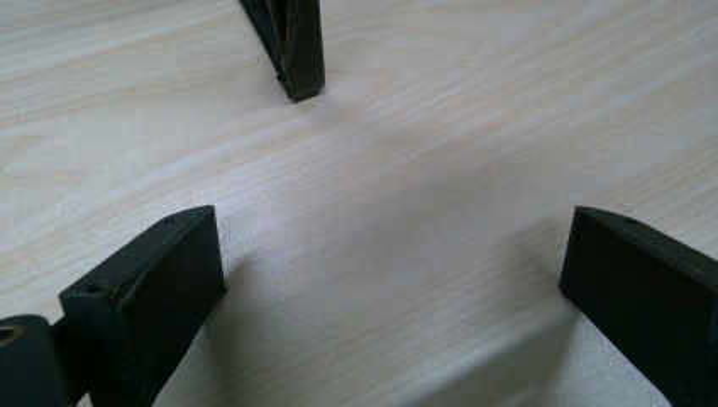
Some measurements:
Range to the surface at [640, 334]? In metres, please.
0.065 metres
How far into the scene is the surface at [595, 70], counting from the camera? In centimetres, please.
13.5 centimetres
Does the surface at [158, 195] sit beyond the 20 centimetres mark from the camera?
no
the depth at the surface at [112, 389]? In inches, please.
2.3 inches
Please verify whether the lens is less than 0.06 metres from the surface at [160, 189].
no
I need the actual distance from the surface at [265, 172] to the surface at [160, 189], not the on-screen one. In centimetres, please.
3.3 centimetres
